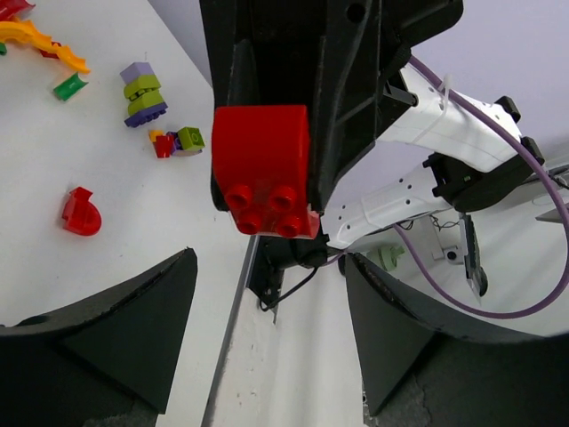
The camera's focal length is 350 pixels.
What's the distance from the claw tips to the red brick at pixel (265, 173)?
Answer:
The straight-line distance between the gripper tips and the red brick at pixel (265, 173) is 4.7 cm.
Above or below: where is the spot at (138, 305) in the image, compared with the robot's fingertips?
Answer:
The spot at (138, 305) appears below the robot's fingertips in the image.
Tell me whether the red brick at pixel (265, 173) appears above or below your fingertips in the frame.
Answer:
The red brick at pixel (265, 173) appears above the fingertips in the frame.
